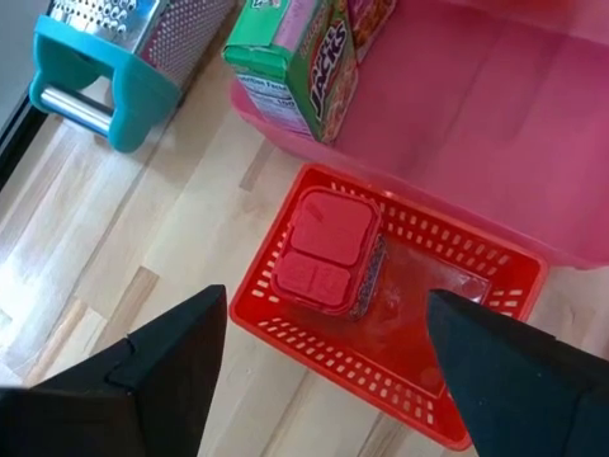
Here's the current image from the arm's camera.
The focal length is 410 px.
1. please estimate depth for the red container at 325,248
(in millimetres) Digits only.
221
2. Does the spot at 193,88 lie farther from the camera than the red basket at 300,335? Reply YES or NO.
YES.
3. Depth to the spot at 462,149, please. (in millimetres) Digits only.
304
